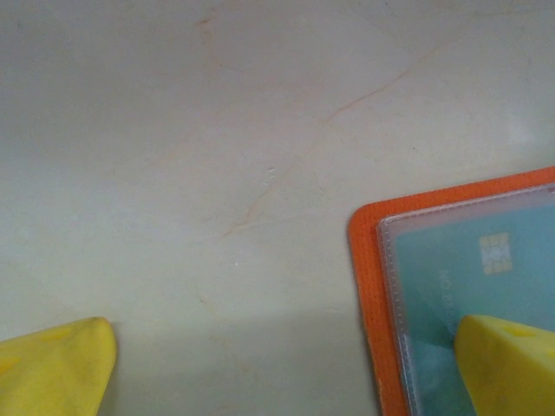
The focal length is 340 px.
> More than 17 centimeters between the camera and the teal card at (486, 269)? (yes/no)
no
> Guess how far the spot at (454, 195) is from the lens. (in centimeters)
9.9 centimeters
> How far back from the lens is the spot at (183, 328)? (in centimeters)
9.7 centimeters
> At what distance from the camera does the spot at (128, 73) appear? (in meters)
0.094 meters
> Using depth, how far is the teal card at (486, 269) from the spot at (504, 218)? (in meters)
0.016 meters
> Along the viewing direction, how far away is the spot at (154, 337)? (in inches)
3.8 inches
